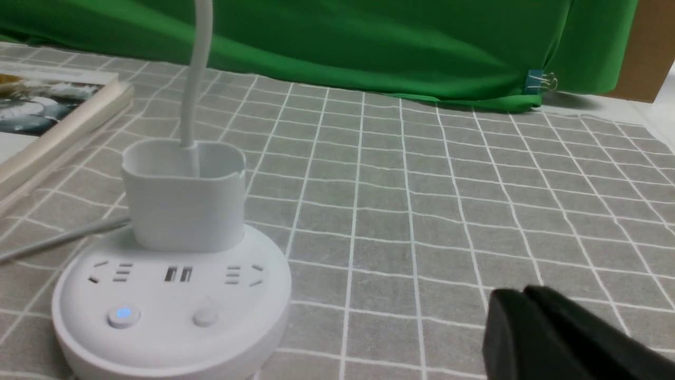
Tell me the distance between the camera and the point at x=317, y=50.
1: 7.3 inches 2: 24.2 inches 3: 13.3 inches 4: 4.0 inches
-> 2
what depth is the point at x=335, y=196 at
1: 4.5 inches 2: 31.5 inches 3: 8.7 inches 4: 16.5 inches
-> 4
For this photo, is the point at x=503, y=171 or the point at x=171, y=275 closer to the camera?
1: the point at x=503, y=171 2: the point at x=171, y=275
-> 2
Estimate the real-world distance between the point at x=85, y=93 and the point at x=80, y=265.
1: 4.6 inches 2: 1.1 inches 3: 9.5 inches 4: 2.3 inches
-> 3
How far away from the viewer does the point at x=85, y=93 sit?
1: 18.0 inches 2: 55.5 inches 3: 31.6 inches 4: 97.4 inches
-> 1
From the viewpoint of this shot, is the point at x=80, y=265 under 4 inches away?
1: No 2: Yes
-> 1
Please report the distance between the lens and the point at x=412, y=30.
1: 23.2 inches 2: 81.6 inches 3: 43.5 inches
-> 1
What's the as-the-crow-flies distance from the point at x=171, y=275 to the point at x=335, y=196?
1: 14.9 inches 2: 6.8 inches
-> 2
